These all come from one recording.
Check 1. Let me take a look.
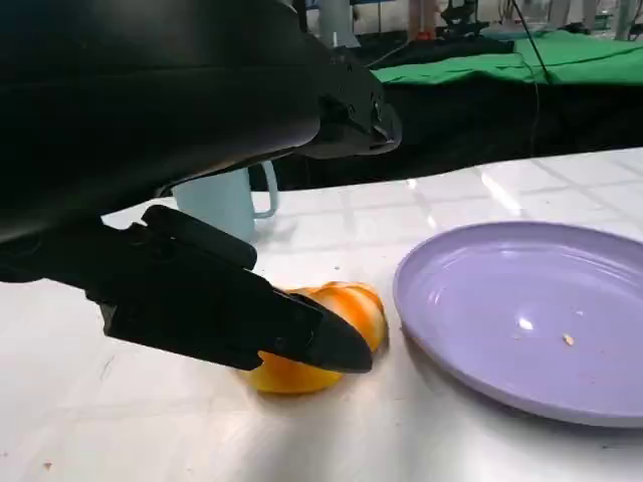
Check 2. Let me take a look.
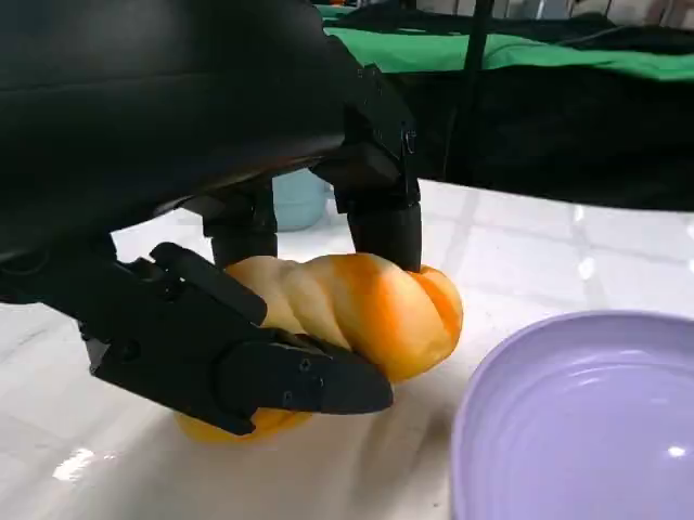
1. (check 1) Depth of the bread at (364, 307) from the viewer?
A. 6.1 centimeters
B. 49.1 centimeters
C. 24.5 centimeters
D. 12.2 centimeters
C
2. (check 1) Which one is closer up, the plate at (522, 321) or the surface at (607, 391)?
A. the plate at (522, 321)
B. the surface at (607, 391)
B
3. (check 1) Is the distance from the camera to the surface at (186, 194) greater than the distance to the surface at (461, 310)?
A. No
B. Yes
B
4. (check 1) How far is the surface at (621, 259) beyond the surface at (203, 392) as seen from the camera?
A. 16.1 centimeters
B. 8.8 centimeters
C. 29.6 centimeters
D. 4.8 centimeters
D
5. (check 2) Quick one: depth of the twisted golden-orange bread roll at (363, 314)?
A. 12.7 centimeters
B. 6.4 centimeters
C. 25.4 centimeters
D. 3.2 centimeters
A
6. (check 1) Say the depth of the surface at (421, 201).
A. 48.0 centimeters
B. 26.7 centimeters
A
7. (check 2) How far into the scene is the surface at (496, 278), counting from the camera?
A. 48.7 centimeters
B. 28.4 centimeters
B
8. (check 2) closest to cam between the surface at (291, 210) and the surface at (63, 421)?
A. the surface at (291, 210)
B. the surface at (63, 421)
B
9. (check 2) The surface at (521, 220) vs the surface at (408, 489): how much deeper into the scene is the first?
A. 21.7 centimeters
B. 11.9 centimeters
A
